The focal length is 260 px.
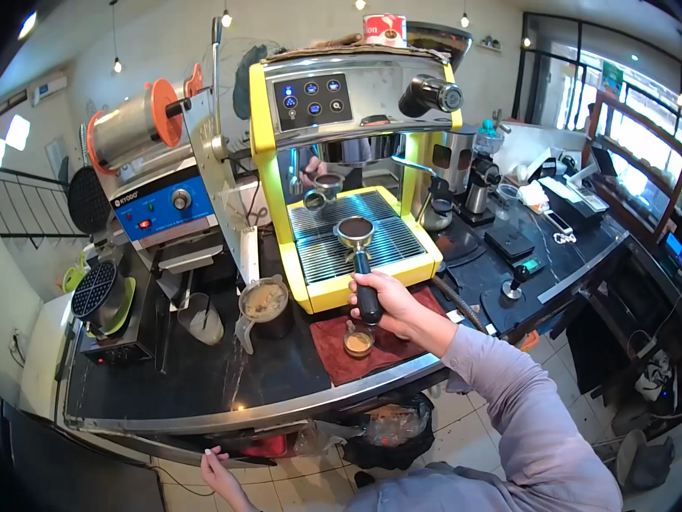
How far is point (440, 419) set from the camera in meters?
1.12

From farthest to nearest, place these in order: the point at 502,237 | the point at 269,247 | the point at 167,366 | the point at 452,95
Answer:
the point at 269,247 → the point at 502,237 → the point at 167,366 → the point at 452,95

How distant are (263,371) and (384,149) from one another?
472mm

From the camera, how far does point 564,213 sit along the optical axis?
28.48 inches

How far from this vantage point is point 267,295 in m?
0.52

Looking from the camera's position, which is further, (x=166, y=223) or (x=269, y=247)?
(x=269, y=247)

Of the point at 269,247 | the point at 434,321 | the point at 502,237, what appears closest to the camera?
the point at 434,321

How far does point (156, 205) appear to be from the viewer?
370mm

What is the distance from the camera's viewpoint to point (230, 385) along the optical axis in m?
0.46

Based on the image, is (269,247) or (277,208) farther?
(269,247)

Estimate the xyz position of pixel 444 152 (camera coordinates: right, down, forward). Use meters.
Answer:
(0.241, -0.244, 0.550)

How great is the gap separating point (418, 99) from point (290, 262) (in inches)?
14.85

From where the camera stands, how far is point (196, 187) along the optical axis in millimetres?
381

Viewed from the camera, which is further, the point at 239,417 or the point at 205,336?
the point at 205,336

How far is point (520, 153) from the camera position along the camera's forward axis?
0.85 m

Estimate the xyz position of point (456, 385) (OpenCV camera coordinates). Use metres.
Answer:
(0.205, 0.233, 0.399)

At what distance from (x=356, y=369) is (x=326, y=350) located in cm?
7.3

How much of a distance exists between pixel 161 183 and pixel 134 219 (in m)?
0.10

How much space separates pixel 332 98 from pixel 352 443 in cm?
111.0

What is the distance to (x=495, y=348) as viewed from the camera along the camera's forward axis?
12.03 inches

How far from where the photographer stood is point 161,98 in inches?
10.63

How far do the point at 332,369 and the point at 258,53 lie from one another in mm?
3126

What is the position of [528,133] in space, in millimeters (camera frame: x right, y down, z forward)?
(768, -512, 793)
